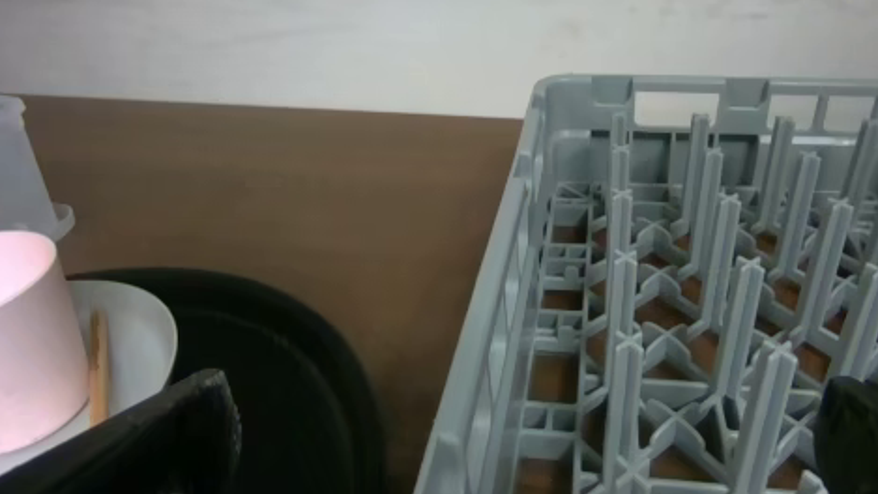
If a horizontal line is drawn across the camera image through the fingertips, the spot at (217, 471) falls below it.
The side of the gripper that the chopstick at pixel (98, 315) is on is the left.
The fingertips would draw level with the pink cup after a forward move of 12.8 cm.
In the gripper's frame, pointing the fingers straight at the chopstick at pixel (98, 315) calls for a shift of 25.4 cm to the left and 15.1 cm down.
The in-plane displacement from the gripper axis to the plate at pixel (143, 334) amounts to 21.9 cm to the left and 15.2 cm down.
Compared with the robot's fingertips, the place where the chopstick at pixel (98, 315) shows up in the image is higher.
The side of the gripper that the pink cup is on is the left.
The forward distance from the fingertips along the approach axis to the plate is 20.4 cm.
